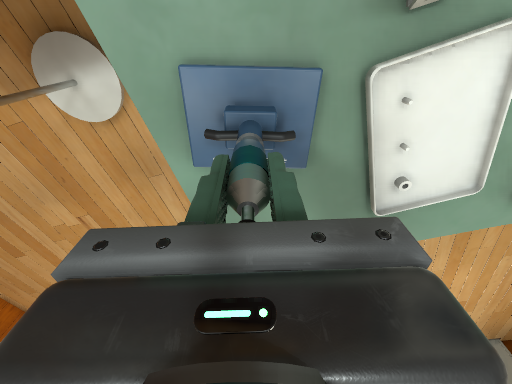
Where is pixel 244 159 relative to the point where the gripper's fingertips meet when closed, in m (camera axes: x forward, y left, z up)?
(-0.022, 0.002, 0.001)

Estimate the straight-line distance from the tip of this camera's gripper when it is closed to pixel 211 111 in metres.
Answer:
0.105

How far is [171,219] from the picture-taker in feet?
4.602

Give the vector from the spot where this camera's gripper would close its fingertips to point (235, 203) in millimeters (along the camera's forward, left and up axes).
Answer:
(-42, 6, -26)

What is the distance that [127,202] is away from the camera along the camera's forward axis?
4.337ft

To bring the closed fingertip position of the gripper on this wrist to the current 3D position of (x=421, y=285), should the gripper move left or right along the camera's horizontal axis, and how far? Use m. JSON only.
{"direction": "right", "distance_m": 0.047}

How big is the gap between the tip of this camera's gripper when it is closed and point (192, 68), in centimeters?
12.2

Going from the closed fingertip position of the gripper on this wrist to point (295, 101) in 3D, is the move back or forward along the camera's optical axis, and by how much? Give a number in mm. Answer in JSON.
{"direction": "forward", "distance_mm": 66}

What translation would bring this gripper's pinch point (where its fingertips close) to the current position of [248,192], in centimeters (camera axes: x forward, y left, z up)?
(-4.3, -0.1, -2.0)

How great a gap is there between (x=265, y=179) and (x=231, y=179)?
0.020 meters

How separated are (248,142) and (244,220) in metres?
0.078

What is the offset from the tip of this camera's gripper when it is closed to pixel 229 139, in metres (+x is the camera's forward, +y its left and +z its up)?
(0.048, 0.020, 0.030)

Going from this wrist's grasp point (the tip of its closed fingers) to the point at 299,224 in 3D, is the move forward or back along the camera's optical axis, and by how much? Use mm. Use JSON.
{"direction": "back", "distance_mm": 86}

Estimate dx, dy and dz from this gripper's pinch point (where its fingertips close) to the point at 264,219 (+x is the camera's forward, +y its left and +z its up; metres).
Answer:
(0.180, -0.018, -0.062)

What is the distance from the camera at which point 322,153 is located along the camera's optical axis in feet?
0.918

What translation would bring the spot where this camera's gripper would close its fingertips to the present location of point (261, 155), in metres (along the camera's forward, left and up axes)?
(-0.010, -0.009, 0.006)

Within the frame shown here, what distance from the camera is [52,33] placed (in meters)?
0.831

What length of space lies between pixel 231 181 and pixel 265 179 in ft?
0.066

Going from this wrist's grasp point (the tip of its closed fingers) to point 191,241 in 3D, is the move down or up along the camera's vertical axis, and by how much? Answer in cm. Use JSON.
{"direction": "down", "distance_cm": 3.6}

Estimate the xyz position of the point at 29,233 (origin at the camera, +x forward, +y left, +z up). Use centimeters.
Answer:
(145.9, 149.1, -27.3)
